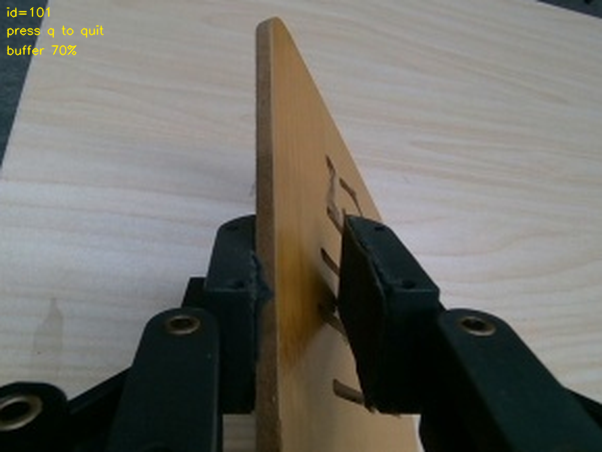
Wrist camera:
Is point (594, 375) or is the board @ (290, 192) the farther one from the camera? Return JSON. {"answer": "point (594, 375)"}
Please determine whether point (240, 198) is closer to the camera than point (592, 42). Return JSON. {"answer": true}
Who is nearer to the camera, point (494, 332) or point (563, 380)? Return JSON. {"answer": "point (494, 332)"}
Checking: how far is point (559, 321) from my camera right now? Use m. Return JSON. {"answer_m": 0.242}
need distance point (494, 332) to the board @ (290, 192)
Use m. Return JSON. {"answer_m": 0.048}
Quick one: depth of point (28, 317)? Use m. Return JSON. {"answer_m": 0.156}
